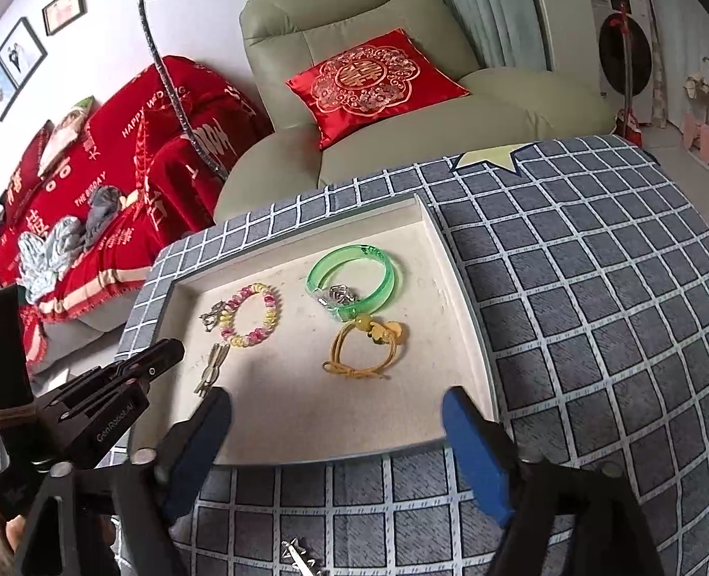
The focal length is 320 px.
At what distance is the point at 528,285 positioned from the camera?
0.219m

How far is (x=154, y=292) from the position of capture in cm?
39.3

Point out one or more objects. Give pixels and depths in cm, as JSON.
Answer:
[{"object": "gold hair clip", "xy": [213, 366], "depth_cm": 26.5}, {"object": "tablecloth", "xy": [600, 317], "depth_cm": 18.0}, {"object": "silver hairpin", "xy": [308, 572], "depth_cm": 13.5}]

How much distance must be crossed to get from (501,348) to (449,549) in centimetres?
13.5

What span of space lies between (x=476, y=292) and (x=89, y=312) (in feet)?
4.838

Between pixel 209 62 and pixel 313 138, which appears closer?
pixel 313 138

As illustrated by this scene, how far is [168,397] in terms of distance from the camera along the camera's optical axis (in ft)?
0.851

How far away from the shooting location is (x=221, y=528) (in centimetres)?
16.9

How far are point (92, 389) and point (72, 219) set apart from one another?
65.26 inches

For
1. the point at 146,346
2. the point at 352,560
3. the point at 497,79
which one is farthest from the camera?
the point at 497,79

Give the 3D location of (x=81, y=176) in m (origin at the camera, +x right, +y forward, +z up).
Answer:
(-1.416, 1.129, 0.629)

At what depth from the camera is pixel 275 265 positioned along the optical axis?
1.063 ft

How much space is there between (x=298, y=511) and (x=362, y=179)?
35.8 centimetres

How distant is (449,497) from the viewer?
149mm

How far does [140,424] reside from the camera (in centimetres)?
22.1

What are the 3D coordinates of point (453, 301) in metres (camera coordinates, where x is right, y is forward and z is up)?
(0.074, 0.230, -0.009)

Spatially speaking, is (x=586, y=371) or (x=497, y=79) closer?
(x=586, y=371)

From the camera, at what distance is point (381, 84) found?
27.57 inches
